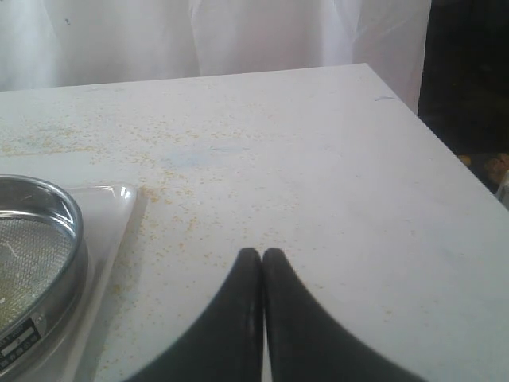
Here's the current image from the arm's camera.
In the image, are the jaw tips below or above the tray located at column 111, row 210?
below
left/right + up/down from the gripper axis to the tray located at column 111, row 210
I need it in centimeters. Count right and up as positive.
-14.5, -10.2
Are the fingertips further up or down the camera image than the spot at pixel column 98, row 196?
down
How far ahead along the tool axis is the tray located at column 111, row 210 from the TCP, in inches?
10.6
